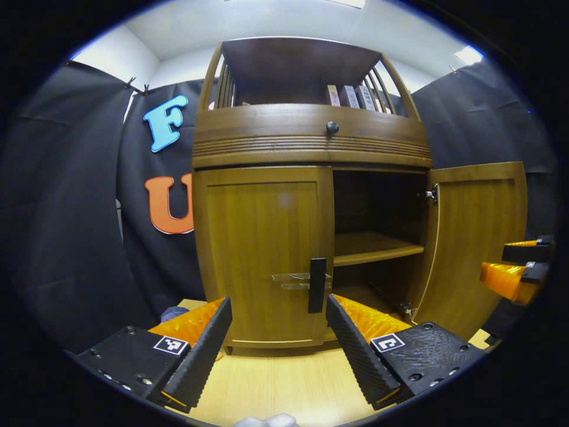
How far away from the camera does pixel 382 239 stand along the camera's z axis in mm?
482

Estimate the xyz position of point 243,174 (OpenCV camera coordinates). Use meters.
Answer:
(-0.070, -0.078, 0.319)

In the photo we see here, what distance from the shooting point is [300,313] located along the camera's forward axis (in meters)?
0.360

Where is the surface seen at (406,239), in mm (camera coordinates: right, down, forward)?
(339, 80, 446)

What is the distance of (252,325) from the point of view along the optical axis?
1.194 feet

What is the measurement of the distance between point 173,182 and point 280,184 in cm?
61.0

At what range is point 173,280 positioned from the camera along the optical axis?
73.4 centimetres

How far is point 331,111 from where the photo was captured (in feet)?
1.071

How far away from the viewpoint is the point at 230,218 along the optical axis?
0.329 m

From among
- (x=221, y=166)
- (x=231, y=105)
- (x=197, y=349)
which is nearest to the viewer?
(x=197, y=349)

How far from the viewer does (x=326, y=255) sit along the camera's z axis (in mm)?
345

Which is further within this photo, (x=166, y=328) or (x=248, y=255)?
(x=248, y=255)

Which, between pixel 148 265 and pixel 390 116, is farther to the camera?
pixel 148 265

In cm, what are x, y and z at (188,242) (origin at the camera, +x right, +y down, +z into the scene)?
(-41.4, 14.0, 73.4)

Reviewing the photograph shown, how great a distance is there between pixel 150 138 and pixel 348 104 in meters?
0.851

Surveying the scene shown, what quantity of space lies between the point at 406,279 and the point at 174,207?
897 millimetres

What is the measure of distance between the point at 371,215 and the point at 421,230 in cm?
28.9

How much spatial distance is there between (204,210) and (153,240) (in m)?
0.591

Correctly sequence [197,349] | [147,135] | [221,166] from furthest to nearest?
[147,135]
[221,166]
[197,349]

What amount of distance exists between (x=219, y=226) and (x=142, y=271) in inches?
28.77

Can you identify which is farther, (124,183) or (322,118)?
(124,183)

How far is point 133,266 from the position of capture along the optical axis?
64.9 centimetres

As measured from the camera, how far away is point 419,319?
1.087 feet
